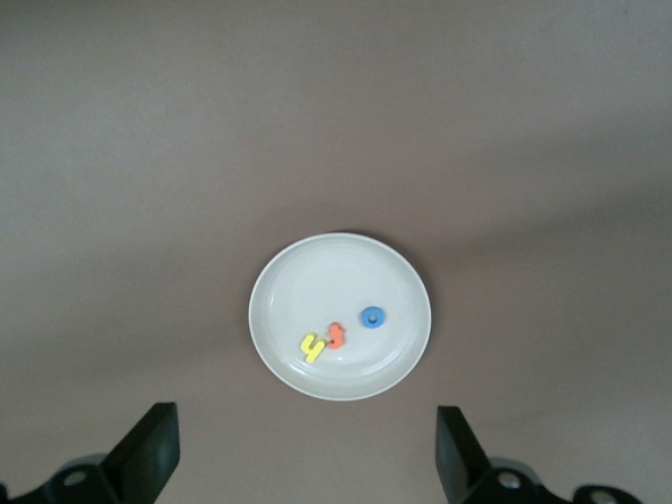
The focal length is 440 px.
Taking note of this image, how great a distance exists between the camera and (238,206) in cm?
47.3

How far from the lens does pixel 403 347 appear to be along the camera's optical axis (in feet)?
1.635

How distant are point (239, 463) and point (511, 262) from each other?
427 mm

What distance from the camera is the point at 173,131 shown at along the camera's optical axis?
45.5 cm

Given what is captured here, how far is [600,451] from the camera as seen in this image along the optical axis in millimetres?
529

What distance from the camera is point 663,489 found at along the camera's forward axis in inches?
21.18

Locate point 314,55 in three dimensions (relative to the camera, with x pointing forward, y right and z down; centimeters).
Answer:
(42.5, -2.1, -19.0)

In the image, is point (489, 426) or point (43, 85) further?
point (489, 426)

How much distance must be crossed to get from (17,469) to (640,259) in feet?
2.709

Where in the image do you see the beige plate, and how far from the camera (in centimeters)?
(316, 273), 48.6 centimeters

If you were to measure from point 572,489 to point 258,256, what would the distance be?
0.491m

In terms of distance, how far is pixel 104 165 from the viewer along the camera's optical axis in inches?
18.53

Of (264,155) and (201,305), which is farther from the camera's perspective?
(201,305)

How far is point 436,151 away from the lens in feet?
1.453

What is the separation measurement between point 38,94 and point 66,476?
1.565ft

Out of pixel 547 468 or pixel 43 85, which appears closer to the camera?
pixel 43 85

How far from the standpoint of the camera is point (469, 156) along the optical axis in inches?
17.40

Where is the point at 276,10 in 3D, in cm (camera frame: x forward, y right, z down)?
(41.6, -5.6, -22.8)
